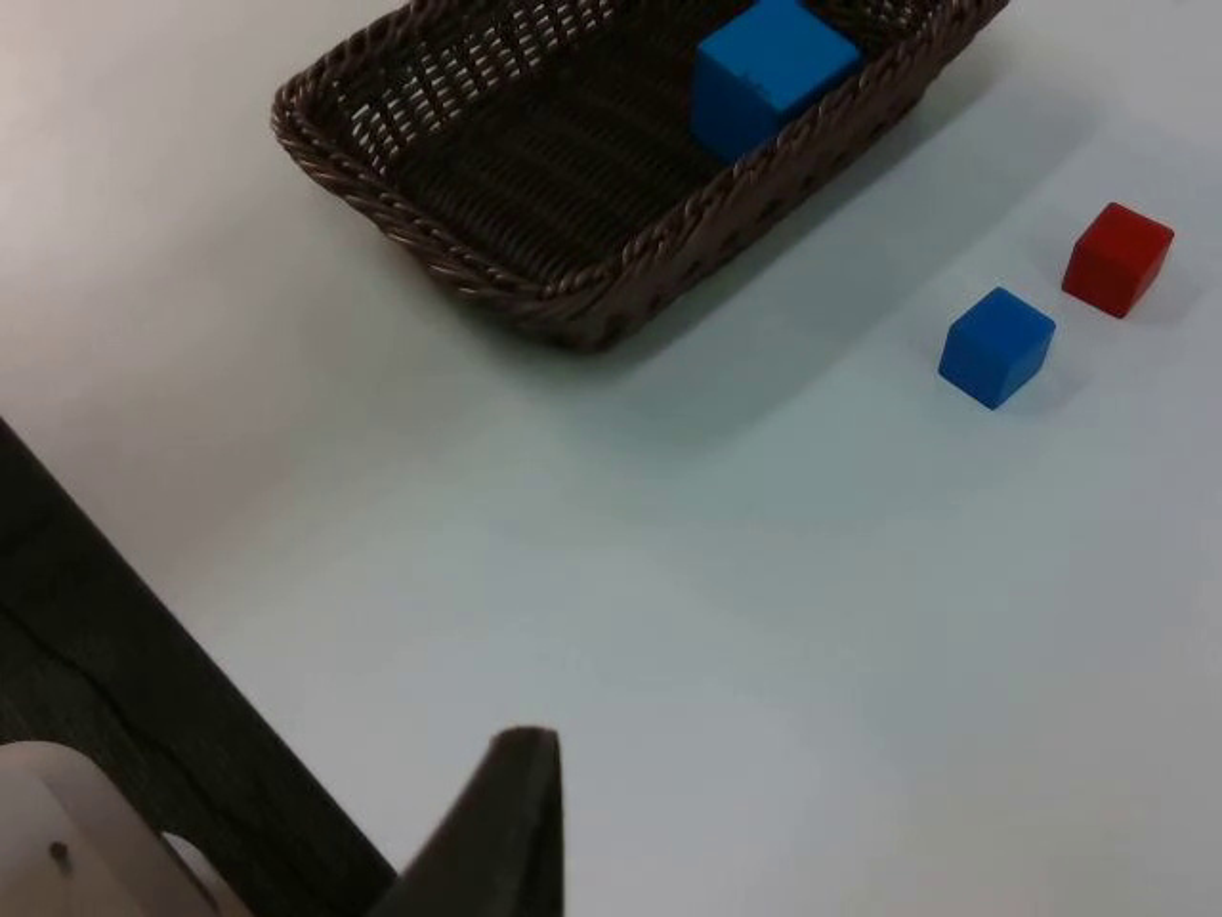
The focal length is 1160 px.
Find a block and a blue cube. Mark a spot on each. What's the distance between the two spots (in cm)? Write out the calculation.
Block: pixel (1117, 258), depth ≈ 46.5 cm
Blue cube: pixel (999, 342), depth ≈ 44.2 cm
Difference across the image ≈ 6.5 cm
Depth difference = 46.5 − 44.2 = 2.3 cm
Total distance = √(difference across the image² + depth difference²) = √(6.5² + 2.3²) = 6.9 cm
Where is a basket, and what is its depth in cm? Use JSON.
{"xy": [506, 134], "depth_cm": 55.4}
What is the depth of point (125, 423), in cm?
47.5
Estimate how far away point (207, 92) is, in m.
0.62
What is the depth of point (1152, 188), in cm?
52.8
